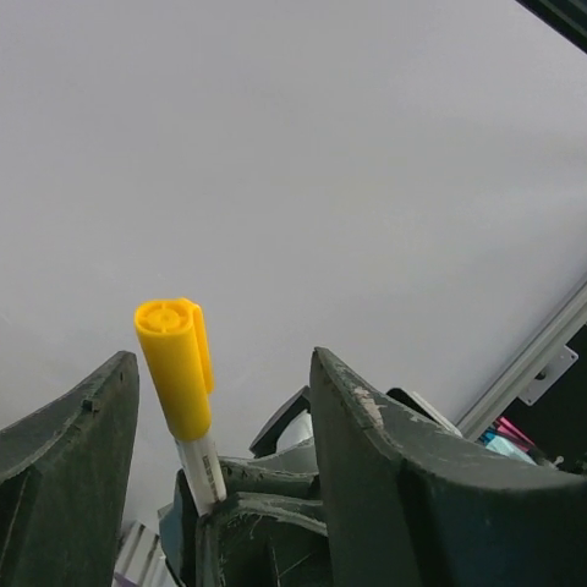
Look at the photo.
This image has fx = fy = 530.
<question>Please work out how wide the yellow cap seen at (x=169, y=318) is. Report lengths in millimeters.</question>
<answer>12</answer>
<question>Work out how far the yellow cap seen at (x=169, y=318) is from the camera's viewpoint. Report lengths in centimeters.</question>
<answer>10.4</answer>
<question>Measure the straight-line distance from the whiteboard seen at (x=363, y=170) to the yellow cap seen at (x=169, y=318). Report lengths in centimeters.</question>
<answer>66.8</answer>
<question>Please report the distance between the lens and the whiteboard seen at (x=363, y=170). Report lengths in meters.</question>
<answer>0.719</answer>
